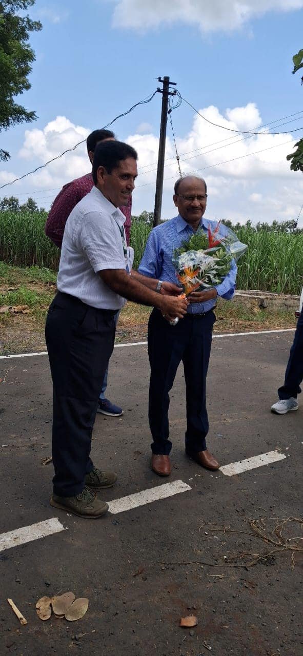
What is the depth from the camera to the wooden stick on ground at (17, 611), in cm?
237.9
